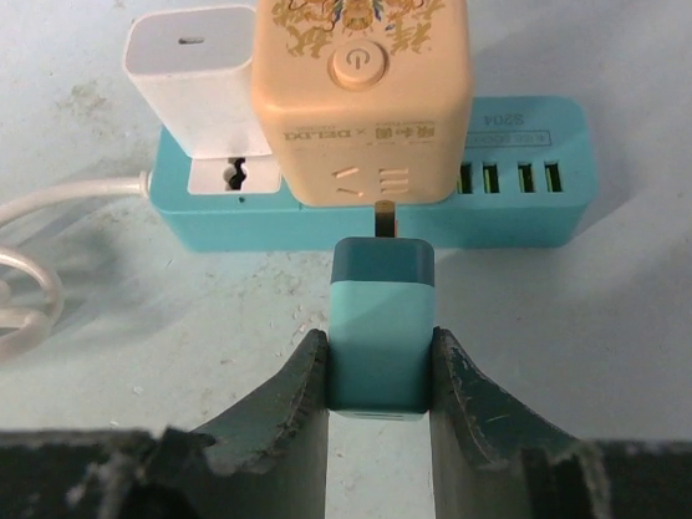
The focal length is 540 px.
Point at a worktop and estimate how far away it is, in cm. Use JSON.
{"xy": [661, 354], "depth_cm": 19.1}
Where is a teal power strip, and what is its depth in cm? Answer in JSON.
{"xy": [510, 203], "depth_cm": 18.4}
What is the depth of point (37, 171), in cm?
23.1
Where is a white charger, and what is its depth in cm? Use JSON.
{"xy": [198, 84], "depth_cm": 15.8}
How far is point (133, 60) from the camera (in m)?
0.16
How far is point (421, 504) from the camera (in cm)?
17.5
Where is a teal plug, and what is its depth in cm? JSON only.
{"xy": [381, 329], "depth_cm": 13.0}
